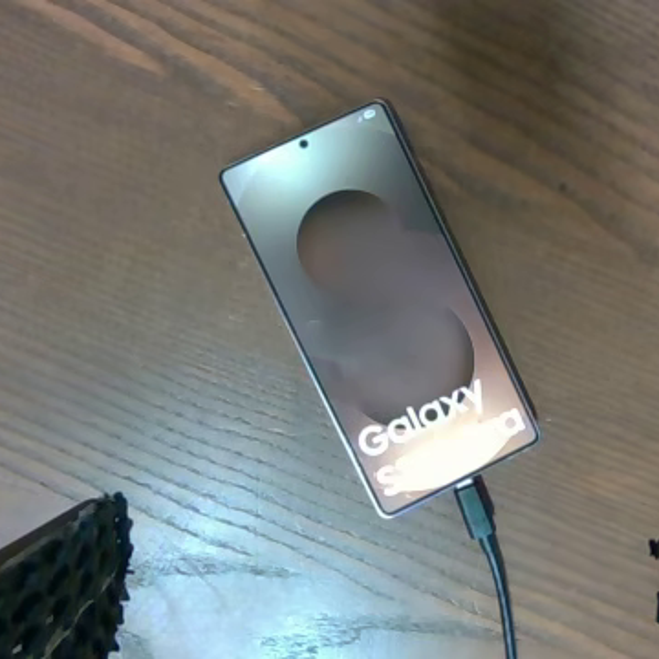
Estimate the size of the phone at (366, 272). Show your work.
True span ≈ 16.2 cm
Edges: (302, 134), (462, 479)
Span in the image = √((462 - 302)² + (479 - 134)²) = 380 px
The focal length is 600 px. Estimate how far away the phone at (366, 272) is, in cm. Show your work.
Distance from the camera = focal length × true span / span in the image = 600 × 16.2 / 380 = 25.6 cm
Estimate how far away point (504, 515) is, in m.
0.269
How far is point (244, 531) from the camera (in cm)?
25.5
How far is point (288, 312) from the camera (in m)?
0.250
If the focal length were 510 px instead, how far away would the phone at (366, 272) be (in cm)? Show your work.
Distance from the camera = focal length × true span / span in the image = 510 × 16.2 / 380 = 21.7 cm
